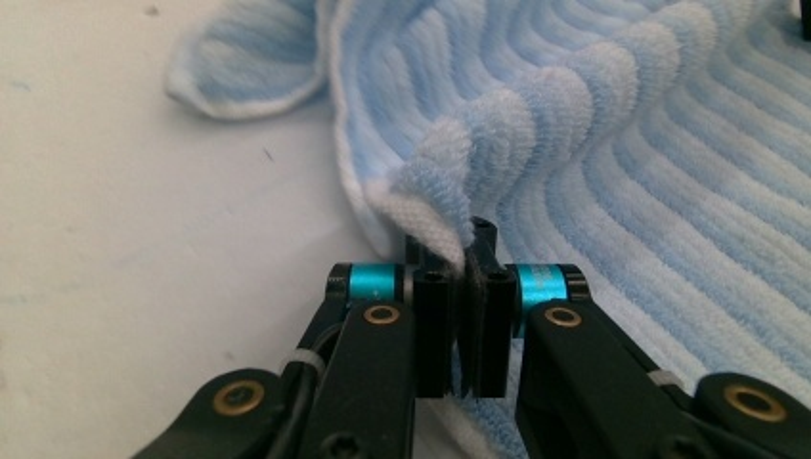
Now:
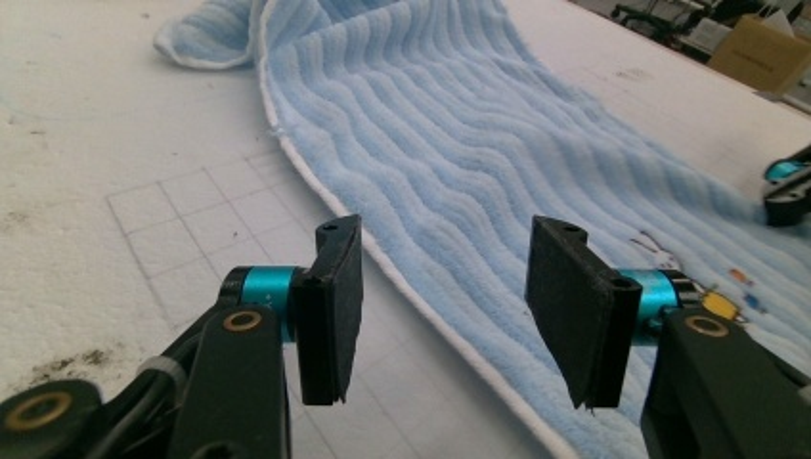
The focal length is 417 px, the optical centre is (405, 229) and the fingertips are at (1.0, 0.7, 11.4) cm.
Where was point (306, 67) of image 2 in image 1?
[425, 82]
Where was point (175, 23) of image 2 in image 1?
[194, 41]
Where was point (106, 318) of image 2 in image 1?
out of view
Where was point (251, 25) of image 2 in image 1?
[320, 20]
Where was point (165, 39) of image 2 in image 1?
[183, 75]
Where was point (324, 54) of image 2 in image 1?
[451, 47]
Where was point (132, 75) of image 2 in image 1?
[141, 153]
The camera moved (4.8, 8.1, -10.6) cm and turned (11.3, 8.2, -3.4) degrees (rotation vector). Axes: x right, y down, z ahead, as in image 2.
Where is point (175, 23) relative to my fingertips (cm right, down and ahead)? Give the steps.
Same point in image 1: (194, 41)
Lens distortion: small
Corrected for the turn = (194, 41) rotated by (-11.3, -8.2, 3.4) degrees = (141, 108)
Disparity in y = 108 - 23 = 85 px
Pixels from centre = 108 - 229 = -121 px
Depth = (focal length · move down - pixels from centre · move ahead) / disparity = (417 · 8.1 - (-121) · (-10.6)) / 85 = (3377.7 - 1282.6) / 85 = 2095.1 / 85 = 24.6 cm
Right of the camera ≈ -13.7 cm
Down from the camera ≈ -12.3 cm
Offset = (right, down, depth) - fingertips = (-13.7, -12.3, 24.6) - (1.0, 0.7, 11.4) = (-14.7, -13.0, 13.2) cm
Would closing now pinch that exact spot? no
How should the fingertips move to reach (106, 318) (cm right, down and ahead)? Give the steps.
Same point in image 1: out of view, so can't triangulate
Estimated depth ≈ 13.2 cm
Right of the camera = (x - centre x) · depth / focal length = (106 - 405) · 13.2 / 417 = -9.5 cm
Down from the camera = (y - centre y) · depth / focal length = (318 - 229) · 13.2 / 417 = 2.8 cm
Offset = (right, down, depth) - fingertips = (-9.5, 2.8, 13.2) - (1.0, 0.7, 11.4) = (-10.5, 2.1, 1.8) cm
Would closing now pinch that exact spot? no
